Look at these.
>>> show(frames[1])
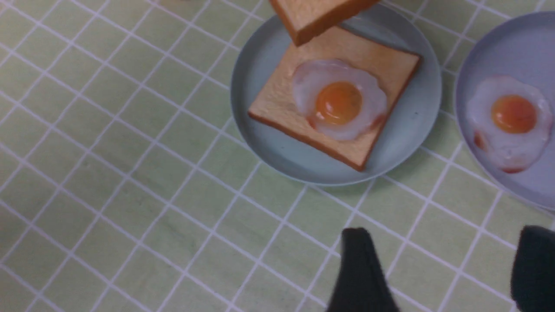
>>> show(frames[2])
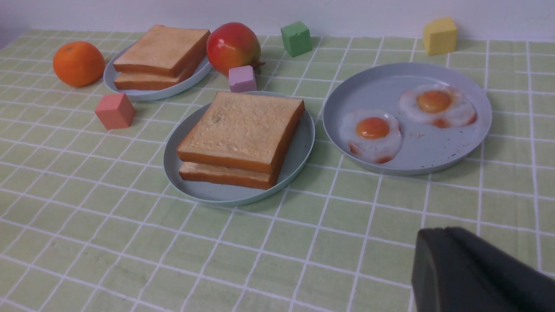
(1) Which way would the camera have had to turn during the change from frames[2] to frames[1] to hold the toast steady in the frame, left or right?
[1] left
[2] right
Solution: 2
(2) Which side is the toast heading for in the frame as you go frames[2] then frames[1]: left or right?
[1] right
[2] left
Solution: 1
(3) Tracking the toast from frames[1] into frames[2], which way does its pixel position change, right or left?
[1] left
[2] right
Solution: 1
